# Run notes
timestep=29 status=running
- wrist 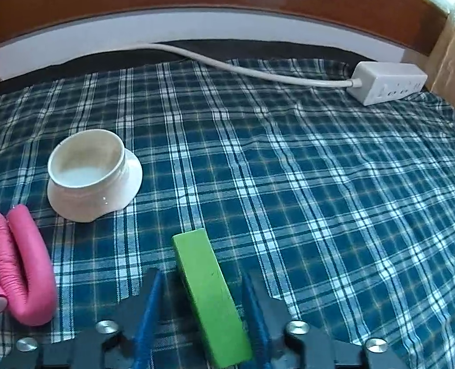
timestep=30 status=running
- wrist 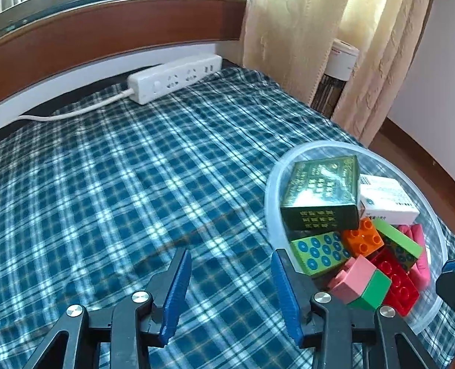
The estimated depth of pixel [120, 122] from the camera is 279 mm.
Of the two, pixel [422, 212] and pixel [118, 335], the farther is pixel [422, 212].
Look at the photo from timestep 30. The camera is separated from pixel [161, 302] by 73 mm.
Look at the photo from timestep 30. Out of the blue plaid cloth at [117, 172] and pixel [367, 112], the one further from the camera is pixel [367, 112].
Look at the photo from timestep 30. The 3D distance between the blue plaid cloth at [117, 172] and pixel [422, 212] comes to 361 mm.
